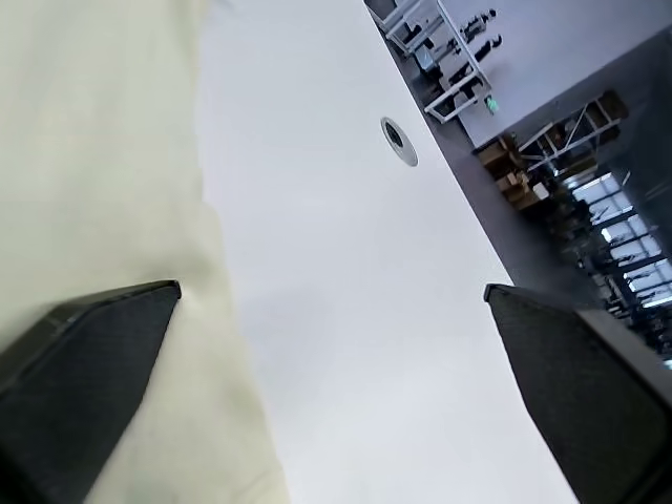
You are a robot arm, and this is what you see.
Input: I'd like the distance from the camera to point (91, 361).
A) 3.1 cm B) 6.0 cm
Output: B
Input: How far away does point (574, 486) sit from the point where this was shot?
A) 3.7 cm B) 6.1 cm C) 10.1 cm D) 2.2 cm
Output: B
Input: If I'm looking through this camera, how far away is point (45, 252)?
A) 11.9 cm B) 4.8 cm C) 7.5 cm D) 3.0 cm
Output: C
